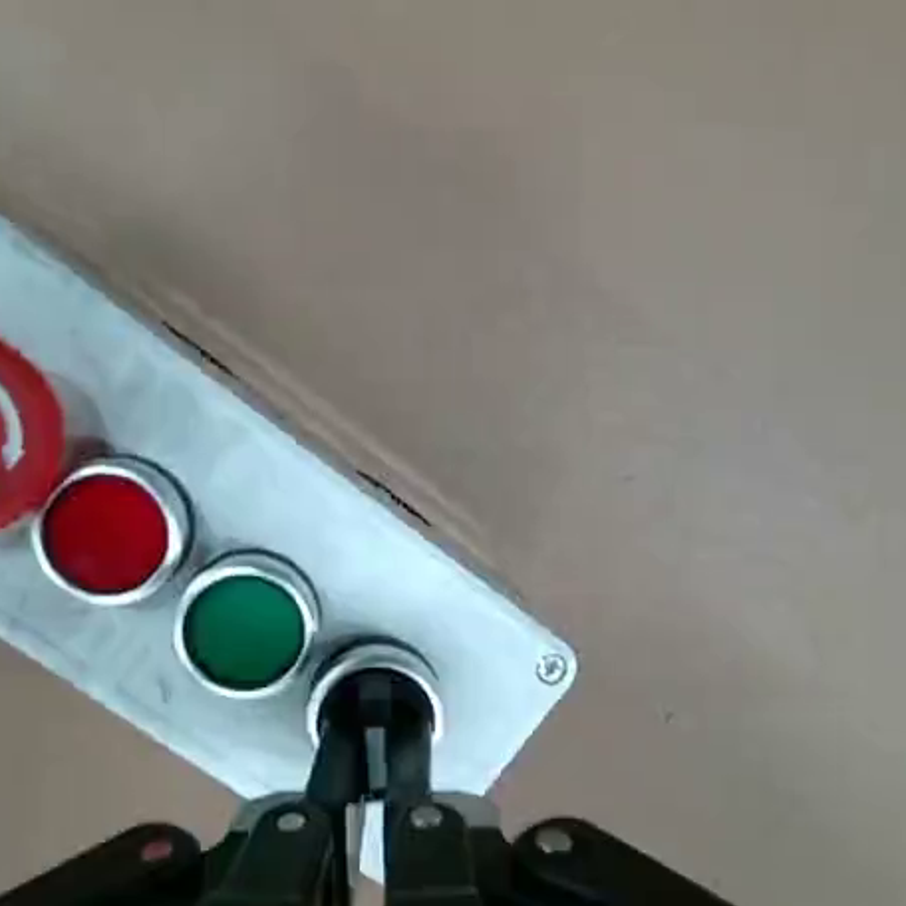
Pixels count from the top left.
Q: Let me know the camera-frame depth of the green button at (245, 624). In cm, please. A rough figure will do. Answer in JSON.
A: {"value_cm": 15}
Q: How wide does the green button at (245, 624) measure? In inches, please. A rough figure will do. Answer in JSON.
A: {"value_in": 1}
